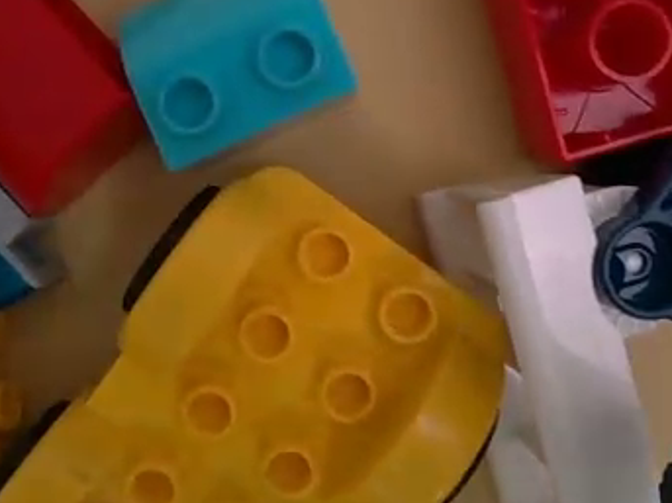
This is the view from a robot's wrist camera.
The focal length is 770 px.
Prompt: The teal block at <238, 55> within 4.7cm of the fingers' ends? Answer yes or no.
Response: No.

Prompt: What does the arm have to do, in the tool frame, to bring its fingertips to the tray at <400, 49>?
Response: 2.0cm right, 3.4cm up, 7.0cm forward.

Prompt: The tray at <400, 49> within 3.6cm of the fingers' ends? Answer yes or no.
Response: No.

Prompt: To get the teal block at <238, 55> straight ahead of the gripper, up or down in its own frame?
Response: Up.

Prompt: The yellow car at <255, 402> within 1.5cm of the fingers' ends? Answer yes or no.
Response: No.

